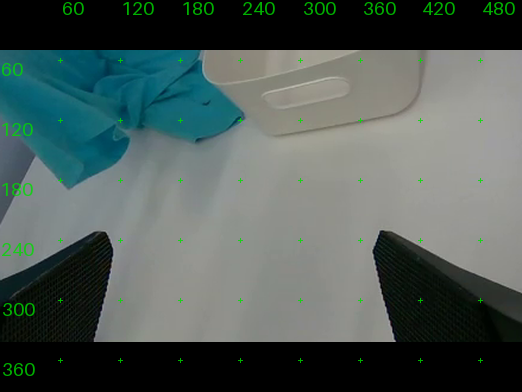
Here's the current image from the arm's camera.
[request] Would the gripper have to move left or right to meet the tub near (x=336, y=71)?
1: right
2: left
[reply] 1
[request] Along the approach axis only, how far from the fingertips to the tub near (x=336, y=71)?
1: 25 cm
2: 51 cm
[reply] 1
